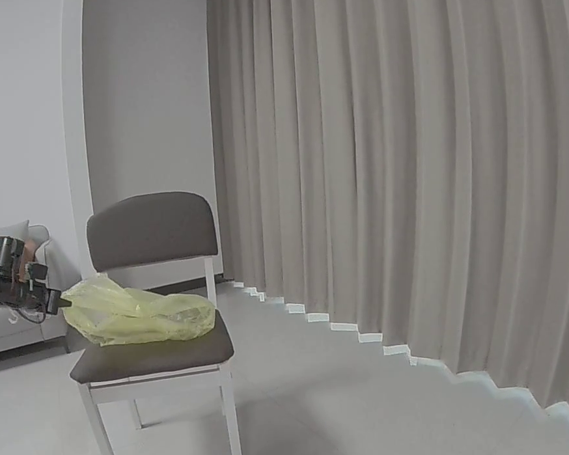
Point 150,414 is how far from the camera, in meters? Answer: 1.10 m
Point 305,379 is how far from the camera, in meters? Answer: 1.33 m
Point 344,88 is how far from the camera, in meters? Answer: 1.78 m
